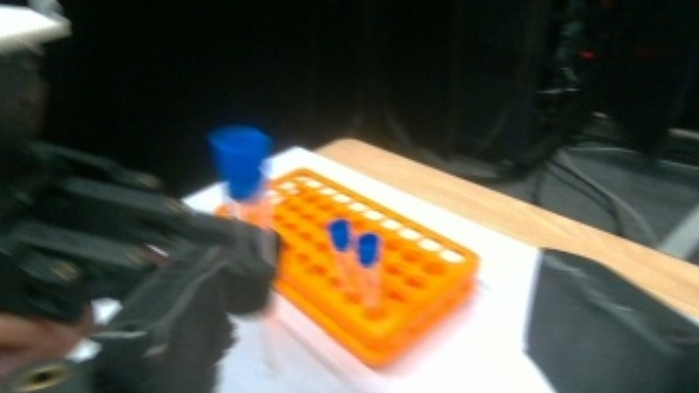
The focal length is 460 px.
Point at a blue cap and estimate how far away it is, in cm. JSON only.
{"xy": [239, 142], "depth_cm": 14.4}
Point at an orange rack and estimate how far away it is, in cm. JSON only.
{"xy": [425, 265], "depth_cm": 36.8}
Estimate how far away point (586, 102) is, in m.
1.841
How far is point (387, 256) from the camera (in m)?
0.380
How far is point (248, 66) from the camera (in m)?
1.258
